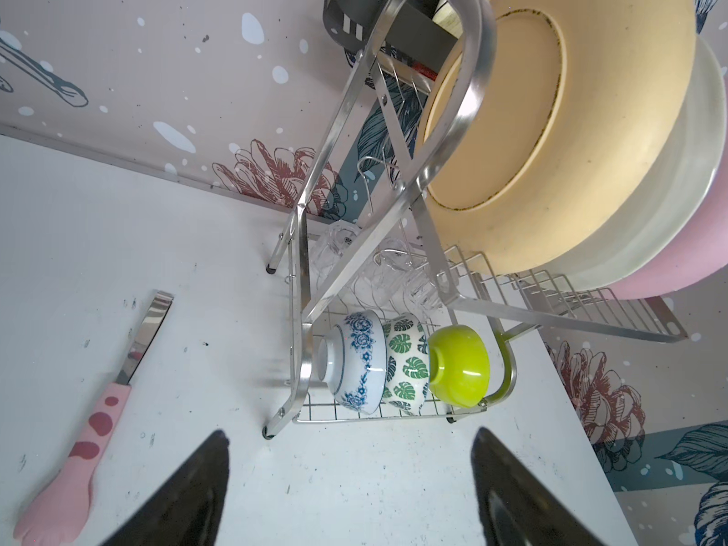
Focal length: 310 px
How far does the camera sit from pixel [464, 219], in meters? I'd estimate 0.216 meters.
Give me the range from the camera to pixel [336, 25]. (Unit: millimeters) About 280 millimeters.
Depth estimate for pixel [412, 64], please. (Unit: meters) Looks like 0.313 meters.
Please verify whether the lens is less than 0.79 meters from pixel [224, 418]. Yes.
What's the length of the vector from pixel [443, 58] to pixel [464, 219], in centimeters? About 18.4 centimeters, straight-line.
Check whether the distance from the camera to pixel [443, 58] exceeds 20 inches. No.
